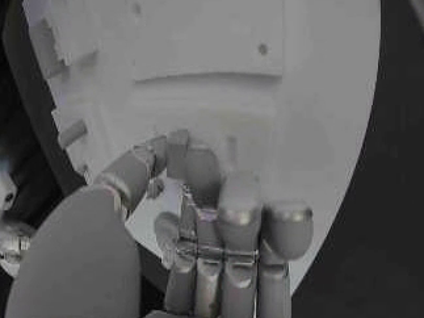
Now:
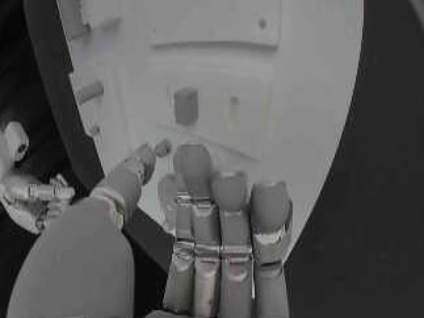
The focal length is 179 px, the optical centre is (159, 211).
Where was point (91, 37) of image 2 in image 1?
[69, 74]
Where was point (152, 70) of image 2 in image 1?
[137, 108]
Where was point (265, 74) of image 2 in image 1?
[268, 107]
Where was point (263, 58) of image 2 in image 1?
[264, 89]
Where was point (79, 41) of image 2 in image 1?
[57, 78]
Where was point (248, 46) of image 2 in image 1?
[246, 76]
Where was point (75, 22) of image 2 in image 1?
[50, 59]
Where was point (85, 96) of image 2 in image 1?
[70, 137]
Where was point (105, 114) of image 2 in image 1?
[92, 155]
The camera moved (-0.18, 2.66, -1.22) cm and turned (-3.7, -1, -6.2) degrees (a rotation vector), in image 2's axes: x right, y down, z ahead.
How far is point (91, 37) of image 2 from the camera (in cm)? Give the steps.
Same point in image 1: (69, 74)
Lens distortion: too large to triangulate
Depth ≈ 19.3 cm
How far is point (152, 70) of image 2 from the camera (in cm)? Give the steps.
Same point in image 1: (137, 108)
Lens distortion: too large to triangulate
Depth ≈ 15.4 cm
